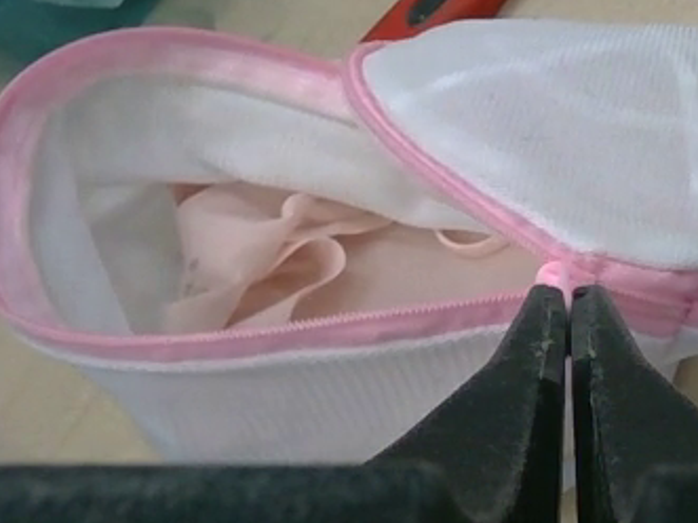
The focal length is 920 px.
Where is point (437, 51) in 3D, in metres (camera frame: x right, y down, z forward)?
(0.019, -0.045, 0.195)

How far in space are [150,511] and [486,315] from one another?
0.434 ft

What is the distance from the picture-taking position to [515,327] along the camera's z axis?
121 millimetres

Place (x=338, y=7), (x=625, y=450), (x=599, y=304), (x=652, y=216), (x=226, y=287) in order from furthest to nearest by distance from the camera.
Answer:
(x=338, y=7), (x=226, y=287), (x=652, y=216), (x=599, y=304), (x=625, y=450)

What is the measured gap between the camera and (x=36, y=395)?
0.447m

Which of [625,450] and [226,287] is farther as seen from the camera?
[226,287]

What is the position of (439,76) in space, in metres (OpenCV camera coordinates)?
(0.019, -0.038, 0.188)

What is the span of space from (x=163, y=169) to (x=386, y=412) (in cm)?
8.4

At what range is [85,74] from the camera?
8.77 inches

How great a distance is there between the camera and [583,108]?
0.597 ft

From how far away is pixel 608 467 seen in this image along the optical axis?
7.5 centimetres

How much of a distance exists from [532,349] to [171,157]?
0.136m

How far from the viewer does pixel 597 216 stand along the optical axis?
0.543ft

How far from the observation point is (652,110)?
18.3cm

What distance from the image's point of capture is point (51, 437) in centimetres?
43.1

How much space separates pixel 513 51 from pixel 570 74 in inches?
0.54

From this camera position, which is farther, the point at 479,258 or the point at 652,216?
the point at 479,258

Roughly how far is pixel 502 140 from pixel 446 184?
1.4 cm

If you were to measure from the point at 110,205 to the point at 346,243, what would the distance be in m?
0.056

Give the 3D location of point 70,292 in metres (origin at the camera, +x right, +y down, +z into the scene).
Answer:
(-0.057, 0.006, 0.217)

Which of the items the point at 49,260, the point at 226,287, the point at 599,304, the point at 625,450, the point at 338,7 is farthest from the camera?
the point at 338,7

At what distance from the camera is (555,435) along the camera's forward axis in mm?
85

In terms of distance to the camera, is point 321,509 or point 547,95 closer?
point 321,509
